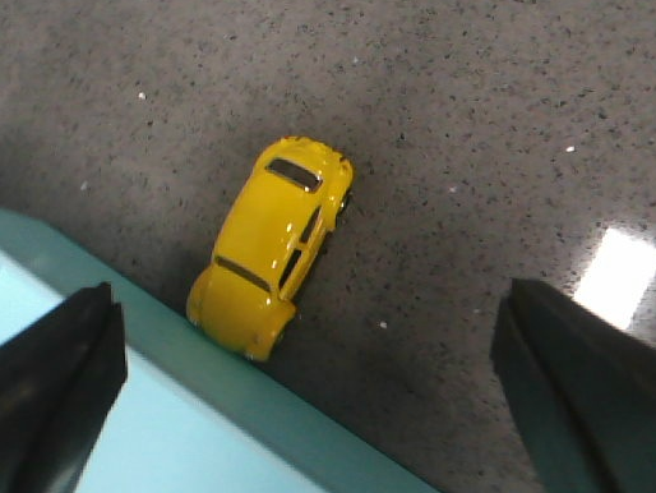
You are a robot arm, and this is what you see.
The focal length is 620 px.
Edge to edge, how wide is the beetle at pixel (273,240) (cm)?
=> 4.7 cm
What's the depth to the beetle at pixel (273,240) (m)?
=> 0.274 m
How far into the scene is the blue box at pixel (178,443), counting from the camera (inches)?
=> 12.0 in
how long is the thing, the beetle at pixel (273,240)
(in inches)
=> 4.2 in
